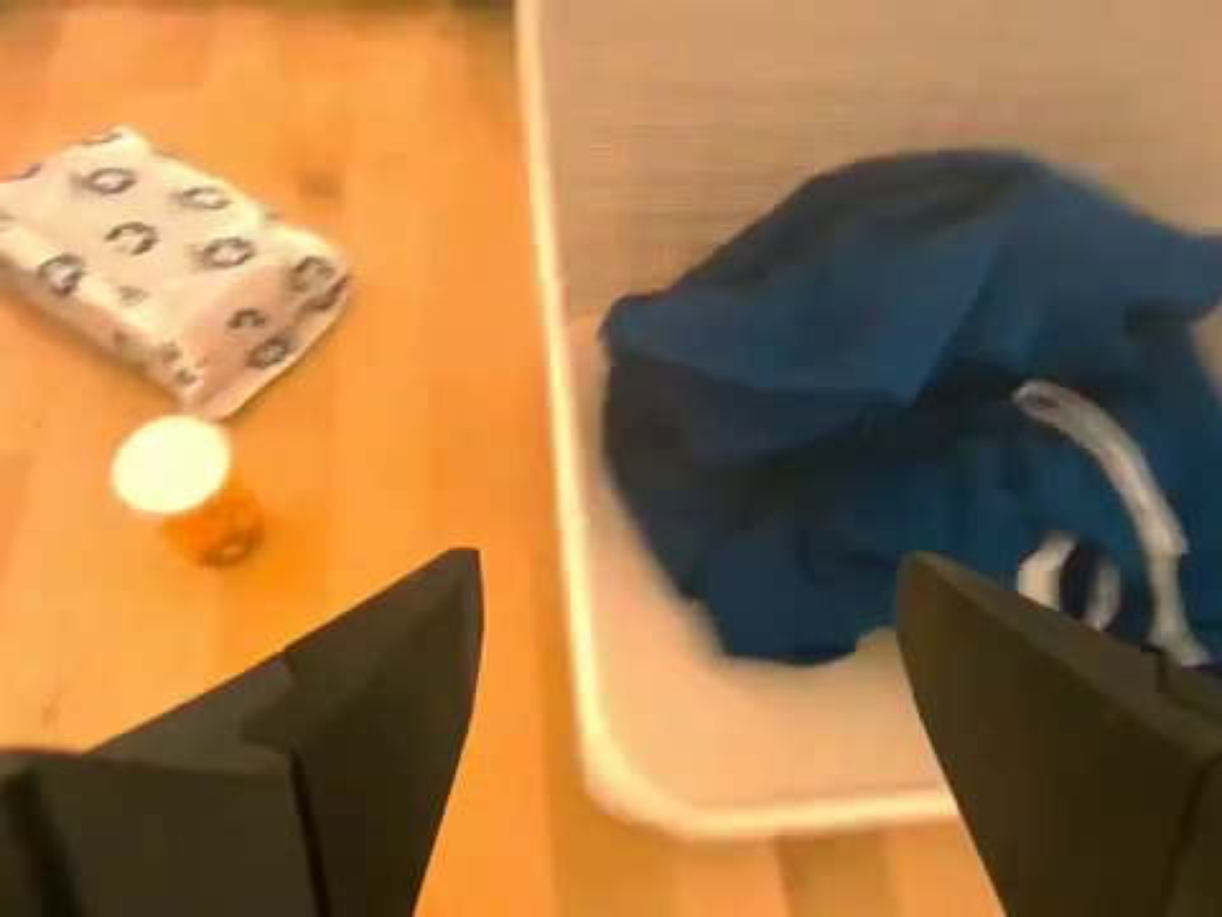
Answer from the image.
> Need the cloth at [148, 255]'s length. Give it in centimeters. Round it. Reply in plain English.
The estimate for the length of the cloth at [148, 255] is 16 centimeters.
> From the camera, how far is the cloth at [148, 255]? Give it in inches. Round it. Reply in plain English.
The distance from the camera to the cloth at [148, 255] is 15 inches.
